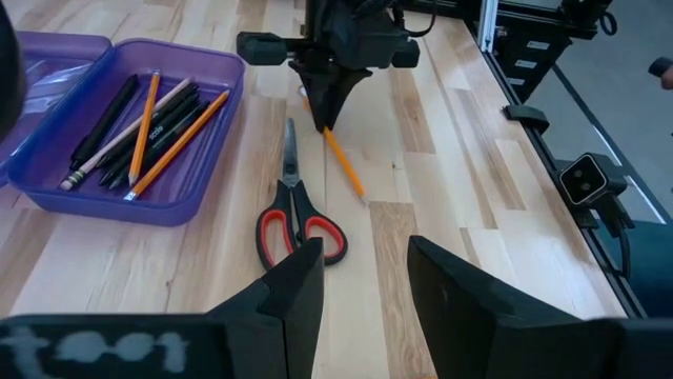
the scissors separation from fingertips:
224 mm.
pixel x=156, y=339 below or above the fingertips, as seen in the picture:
Below.
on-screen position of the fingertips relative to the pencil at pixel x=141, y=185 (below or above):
Below.
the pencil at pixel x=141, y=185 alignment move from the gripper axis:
183 mm left and 40 mm down.
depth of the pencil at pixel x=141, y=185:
295 mm.
